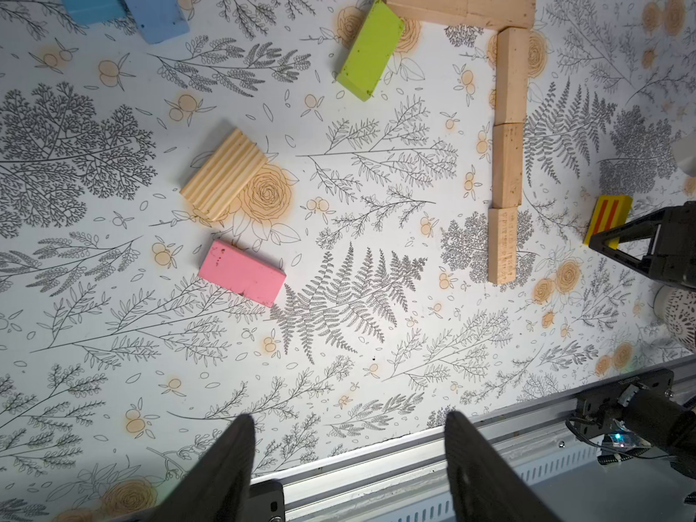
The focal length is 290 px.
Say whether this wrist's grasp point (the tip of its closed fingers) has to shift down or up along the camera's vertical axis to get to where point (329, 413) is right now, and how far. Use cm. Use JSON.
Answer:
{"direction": "down", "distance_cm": 9.1}

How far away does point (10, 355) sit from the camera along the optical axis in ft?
0.661

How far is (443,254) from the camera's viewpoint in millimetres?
299

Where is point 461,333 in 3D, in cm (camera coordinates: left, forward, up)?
(-12.5, 32.5, -7.5)

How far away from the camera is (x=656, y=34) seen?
33.6cm

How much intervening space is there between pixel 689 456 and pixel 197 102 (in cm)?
64.5

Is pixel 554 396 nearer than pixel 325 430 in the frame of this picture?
No

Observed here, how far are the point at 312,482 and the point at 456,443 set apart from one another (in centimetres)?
27.7

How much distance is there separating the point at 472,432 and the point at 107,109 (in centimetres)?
26.5

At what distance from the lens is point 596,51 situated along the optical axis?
1.026ft

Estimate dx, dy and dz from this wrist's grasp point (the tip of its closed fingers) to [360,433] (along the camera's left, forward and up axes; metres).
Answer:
(-0.013, 0.211, -0.118)

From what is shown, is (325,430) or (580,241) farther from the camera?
(580,241)

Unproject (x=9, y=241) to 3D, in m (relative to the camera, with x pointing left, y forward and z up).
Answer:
(0.223, 0.190, 0.012)

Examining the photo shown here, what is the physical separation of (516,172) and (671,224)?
0.139 m

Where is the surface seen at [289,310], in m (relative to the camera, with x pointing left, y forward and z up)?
(0.052, 0.259, -0.041)

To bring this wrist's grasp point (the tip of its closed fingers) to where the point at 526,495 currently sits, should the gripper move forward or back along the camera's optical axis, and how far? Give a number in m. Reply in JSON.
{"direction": "back", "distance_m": 0.032}

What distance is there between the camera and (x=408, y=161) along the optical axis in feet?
0.880

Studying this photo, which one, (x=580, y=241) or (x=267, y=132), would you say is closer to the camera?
(x=267, y=132)

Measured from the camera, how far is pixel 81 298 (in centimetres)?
20.8

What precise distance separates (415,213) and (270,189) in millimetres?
135

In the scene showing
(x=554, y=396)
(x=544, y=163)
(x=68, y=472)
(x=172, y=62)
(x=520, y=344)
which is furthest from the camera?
(x=554, y=396)

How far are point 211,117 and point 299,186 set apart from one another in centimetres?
7.9

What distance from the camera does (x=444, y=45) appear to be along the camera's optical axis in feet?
0.850

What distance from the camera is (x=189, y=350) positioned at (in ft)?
0.781

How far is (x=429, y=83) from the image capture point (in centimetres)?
26.1

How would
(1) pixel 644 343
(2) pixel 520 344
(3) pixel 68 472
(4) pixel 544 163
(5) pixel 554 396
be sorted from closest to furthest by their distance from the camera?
(3) pixel 68 472, (4) pixel 544 163, (2) pixel 520 344, (5) pixel 554 396, (1) pixel 644 343

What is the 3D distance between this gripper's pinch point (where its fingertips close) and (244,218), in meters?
0.180
